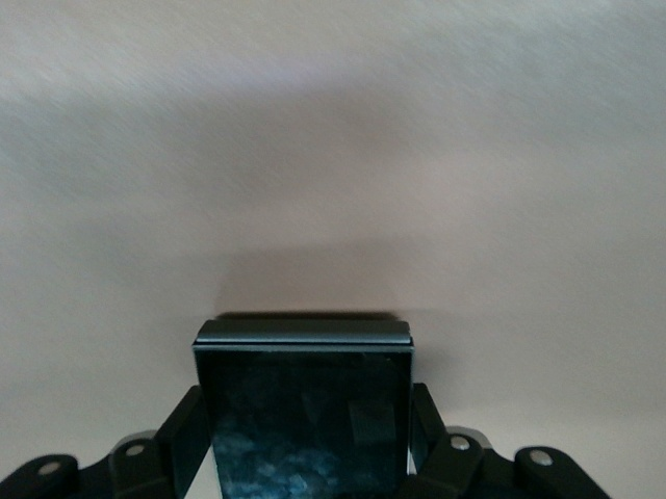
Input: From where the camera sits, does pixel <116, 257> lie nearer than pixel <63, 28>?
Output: no
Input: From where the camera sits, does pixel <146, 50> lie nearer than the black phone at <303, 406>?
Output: yes
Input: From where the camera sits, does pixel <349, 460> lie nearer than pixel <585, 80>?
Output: no
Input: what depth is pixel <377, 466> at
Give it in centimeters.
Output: 14.0 cm
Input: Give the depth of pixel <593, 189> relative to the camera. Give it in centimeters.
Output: 12.5 cm
